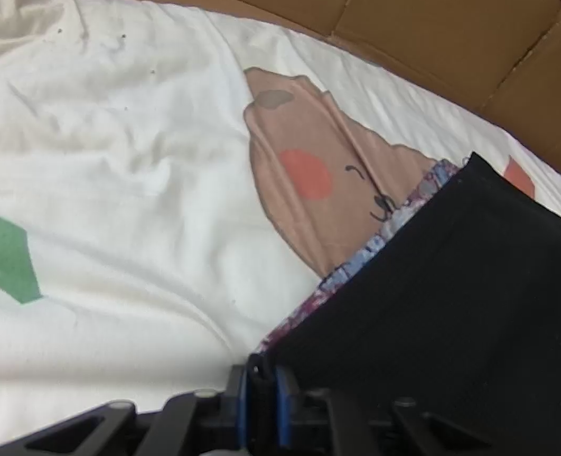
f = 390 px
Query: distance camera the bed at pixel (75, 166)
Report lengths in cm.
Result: 16.7 cm
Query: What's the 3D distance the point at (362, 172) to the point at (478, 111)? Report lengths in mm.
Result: 306 mm
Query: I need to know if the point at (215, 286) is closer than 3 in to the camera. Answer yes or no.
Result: no
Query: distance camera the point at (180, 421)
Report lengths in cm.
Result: 7.9 cm
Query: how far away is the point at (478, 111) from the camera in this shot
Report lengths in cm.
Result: 43.7 cm
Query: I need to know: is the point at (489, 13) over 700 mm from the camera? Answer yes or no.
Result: no
